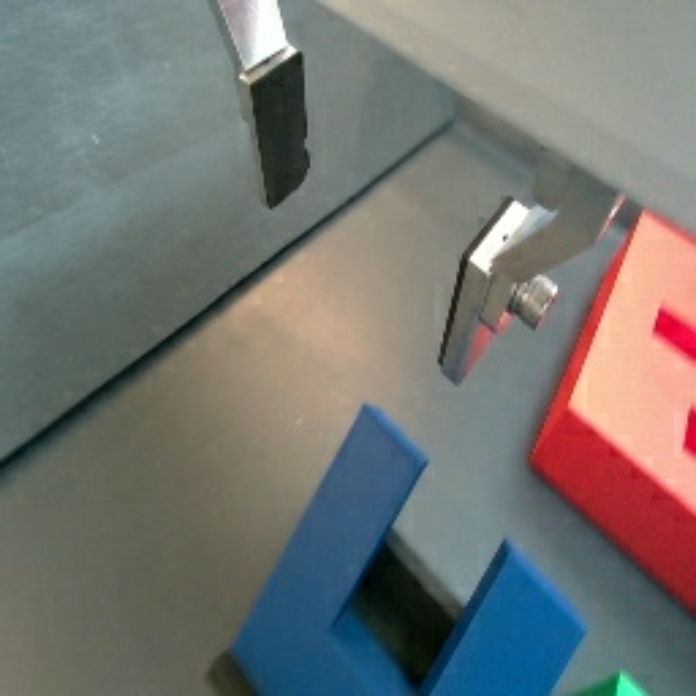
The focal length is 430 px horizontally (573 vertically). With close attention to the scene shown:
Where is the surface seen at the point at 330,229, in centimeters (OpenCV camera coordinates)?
(-0.9, -8.0, 38.6)

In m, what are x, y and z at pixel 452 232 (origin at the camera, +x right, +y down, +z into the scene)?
(0.110, -0.084, 0.415)

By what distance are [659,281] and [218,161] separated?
13.90 inches

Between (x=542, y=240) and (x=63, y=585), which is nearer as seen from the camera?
(x=542, y=240)

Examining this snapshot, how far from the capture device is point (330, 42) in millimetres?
401

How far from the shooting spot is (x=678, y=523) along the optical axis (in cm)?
23.7

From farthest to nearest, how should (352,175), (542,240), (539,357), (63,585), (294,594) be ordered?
(352,175), (539,357), (63,585), (294,594), (542,240)

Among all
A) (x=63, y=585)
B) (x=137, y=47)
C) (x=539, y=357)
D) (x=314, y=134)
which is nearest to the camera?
(x=63, y=585)

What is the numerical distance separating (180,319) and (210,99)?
5.09 inches

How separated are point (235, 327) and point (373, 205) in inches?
7.02

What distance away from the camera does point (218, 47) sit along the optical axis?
1.072 ft

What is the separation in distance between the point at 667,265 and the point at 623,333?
10.0cm

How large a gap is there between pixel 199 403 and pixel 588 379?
0.248 m

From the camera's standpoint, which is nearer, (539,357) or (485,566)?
(485,566)

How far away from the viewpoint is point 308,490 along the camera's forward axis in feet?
0.843

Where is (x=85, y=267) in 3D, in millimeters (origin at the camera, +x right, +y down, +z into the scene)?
(-157, -37, 260)

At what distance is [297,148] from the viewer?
0.165 metres

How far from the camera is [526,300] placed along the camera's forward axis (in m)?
0.109

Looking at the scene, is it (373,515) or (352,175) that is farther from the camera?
(352,175)

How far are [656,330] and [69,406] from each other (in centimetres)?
41.8

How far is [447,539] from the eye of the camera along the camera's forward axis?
0.838 ft

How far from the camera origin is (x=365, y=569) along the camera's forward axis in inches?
6.81

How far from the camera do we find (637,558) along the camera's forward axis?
263 mm
